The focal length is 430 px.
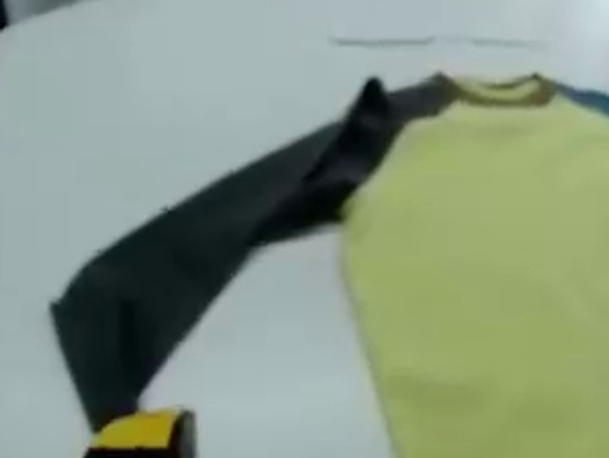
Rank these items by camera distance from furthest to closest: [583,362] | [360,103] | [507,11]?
1. [507,11]
2. [360,103]
3. [583,362]

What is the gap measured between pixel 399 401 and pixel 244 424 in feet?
0.24

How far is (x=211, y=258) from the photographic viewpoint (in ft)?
0.85

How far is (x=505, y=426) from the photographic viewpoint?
6.53 inches

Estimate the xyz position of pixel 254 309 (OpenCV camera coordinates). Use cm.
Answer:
(-2.9, 4.3, 23.4)

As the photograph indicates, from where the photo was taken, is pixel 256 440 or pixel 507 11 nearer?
pixel 256 440

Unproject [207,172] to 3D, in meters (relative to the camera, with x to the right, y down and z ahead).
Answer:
(-0.076, -0.042, 0.325)

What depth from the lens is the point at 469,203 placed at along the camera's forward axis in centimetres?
26.8

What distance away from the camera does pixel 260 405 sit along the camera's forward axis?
19.4 cm

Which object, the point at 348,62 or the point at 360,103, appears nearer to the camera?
the point at 360,103

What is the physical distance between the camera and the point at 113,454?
84mm

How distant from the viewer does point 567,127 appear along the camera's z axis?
0.33 metres

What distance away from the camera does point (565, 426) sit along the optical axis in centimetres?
15.8

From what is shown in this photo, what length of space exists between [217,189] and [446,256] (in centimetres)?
15.9

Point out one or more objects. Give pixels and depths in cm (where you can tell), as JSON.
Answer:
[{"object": "brown collar", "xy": [491, 90], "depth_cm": 37.7}, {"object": "dark grey sleeve", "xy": [205, 254], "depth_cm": 26.1}, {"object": "white table", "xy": [21, 182]}, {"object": "yellow long-sleeved shirt", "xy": [573, 305], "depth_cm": 20.3}]

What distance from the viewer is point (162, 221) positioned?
28.1cm

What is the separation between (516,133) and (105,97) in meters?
0.44

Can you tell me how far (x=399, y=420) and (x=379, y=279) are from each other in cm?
8.1
